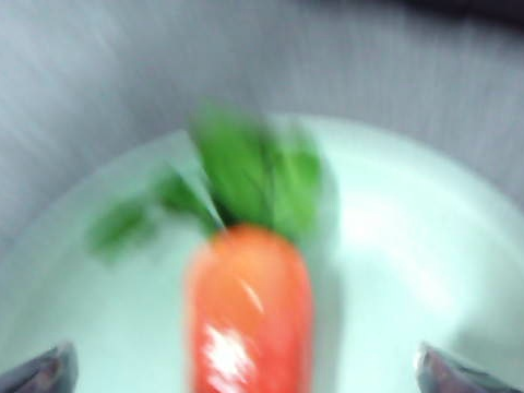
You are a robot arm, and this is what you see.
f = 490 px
gripper to the plate located at (433, 261) move?? left right up down fwd back
[inches] Reply in plain English.
=> Shift 2.5 inches right, 0.4 inches up and 1.7 inches forward.
